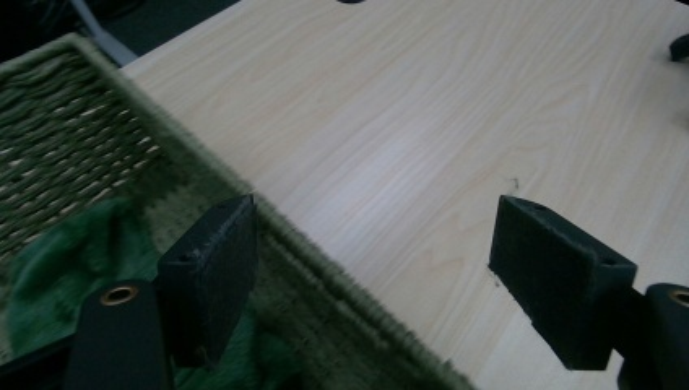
**Question:** Would you say pixel (59, 293) is behind pixel (541, 138), depth-wise, from the camera's view?
**Answer:** no

**Question:** what is distance between pixel (574, 20) and pixel (402, 166)
In centimetres, please. A rough figure will do. Number only.
**Answer:** 30

**Question:** How much further from the camera does pixel (574, 20) appear to be than pixel (184, 208) (centimetres)? A rough figure will do. Number only.
**Answer:** 13

**Question:** Which is the closer of the two, pixel (402, 166) or pixel (52, 93)?
**Answer:** pixel (52, 93)

